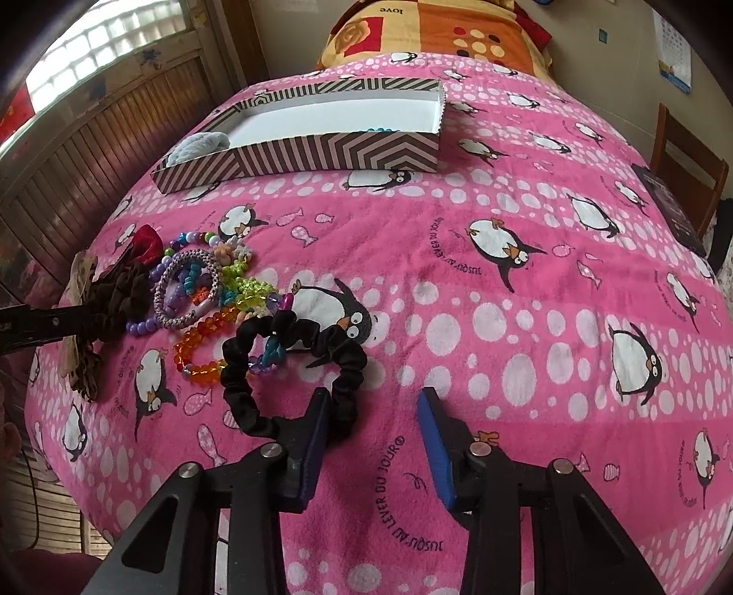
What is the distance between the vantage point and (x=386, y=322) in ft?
0.457

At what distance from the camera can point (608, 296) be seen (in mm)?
131

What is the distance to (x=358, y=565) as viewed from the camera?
0.274 feet

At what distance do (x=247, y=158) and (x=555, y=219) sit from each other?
263 mm

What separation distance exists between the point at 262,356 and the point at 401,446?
0.075 metres

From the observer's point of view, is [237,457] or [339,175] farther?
[339,175]

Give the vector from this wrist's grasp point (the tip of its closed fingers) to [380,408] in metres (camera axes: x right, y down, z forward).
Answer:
(0.004, 0.000, -0.011)

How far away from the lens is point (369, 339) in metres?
0.135

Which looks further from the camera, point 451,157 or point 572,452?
point 451,157

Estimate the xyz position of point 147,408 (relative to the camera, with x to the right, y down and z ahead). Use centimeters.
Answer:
(-13.3, 5.1, 12.6)

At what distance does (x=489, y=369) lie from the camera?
121mm

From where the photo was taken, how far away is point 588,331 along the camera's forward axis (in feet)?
0.400

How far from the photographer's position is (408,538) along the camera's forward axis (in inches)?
3.48

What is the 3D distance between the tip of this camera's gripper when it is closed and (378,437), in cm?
2.1

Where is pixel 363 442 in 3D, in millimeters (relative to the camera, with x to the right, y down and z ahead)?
(-2, 50, 111)

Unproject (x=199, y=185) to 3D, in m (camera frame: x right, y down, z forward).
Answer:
(-0.188, -0.154, 0.245)

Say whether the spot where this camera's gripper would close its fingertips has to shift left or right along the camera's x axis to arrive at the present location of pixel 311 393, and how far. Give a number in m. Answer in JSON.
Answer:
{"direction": "left", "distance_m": 0.027}

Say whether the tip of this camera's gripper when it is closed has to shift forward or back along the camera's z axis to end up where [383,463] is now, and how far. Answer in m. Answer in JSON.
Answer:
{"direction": "back", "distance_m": 0.023}

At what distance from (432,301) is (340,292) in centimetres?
4.9

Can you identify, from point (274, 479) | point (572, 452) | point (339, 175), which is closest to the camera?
point (274, 479)

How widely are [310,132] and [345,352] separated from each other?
278 millimetres

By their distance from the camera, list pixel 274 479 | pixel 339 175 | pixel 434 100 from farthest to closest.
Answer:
pixel 434 100 > pixel 339 175 > pixel 274 479

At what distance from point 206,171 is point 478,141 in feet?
0.914

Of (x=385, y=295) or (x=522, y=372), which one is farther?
(x=385, y=295)

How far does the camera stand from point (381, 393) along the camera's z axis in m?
0.122

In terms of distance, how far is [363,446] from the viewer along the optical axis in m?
0.111

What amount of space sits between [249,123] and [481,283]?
418 mm
